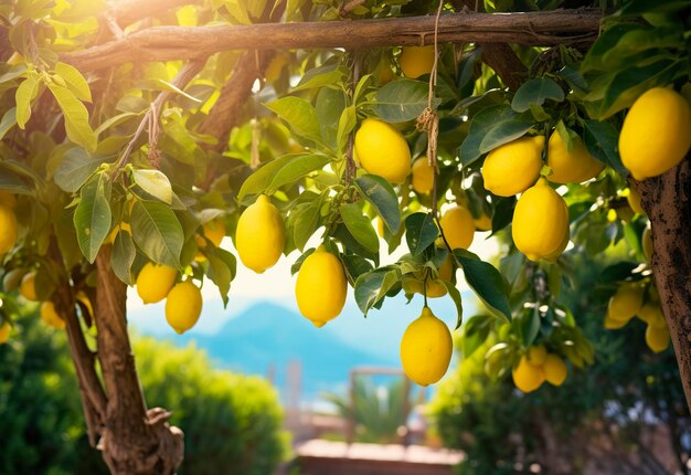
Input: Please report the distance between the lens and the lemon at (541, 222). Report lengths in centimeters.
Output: Its depth is about 125.2 cm.
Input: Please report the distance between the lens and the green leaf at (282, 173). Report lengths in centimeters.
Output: Its depth is about 129.3 cm.
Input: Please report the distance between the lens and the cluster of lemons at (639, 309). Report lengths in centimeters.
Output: Its depth is about 183.7 cm.
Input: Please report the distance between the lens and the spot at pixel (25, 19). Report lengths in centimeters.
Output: Its depth is about 143.9 cm.
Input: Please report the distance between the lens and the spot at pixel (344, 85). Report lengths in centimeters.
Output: Its depth is about 136.5 cm.
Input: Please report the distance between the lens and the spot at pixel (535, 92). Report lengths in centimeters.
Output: Its depth is about 122.7 cm.
